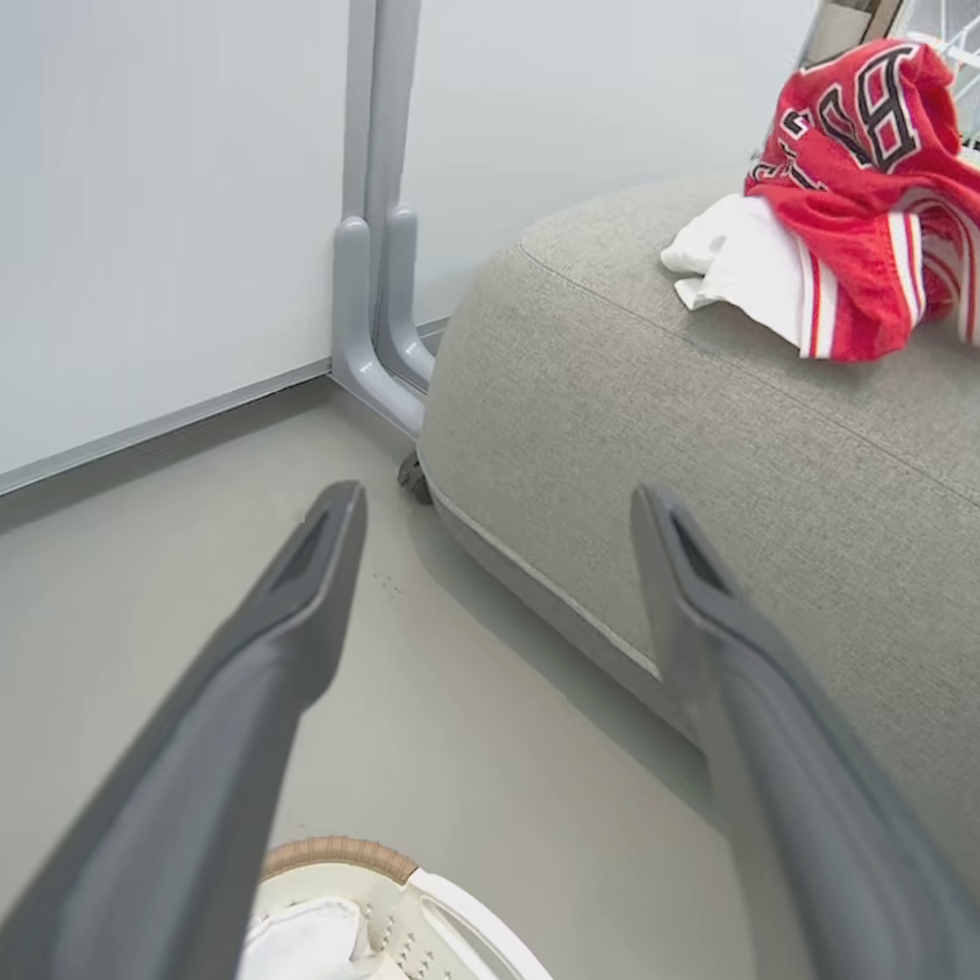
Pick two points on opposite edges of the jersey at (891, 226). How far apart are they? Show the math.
Physical size ≈ 14.7 cm
Endpoints: (833, 58), (924, 319)
Apparent size = √((924 − 833)² + (319 − 58)²) = 276 px
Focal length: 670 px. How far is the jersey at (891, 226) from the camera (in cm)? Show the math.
Depth = focal length × physical size / apparent size = 670 × 14.7 / 276 = 35.7 cm
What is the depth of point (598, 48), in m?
0.80
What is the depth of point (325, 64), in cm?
55.6
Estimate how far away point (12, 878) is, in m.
0.40
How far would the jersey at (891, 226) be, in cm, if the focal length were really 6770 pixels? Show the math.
Depth = focal length × physical size / apparent size = 6770 × 14.7 / 276 = 360.6 cm
